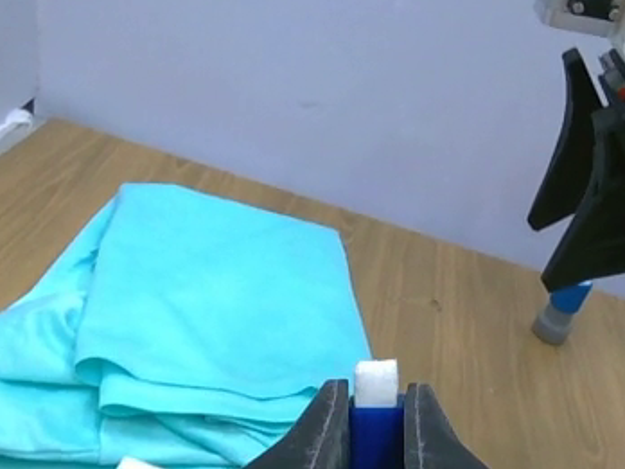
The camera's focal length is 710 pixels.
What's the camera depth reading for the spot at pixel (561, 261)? about 41.4 cm
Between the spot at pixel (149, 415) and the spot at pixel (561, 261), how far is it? about 25.8 cm
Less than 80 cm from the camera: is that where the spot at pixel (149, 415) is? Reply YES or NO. YES
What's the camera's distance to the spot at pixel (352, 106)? about 70.6 cm
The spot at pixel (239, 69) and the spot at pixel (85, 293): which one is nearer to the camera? the spot at pixel (85, 293)
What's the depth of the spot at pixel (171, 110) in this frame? about 74.0 cm
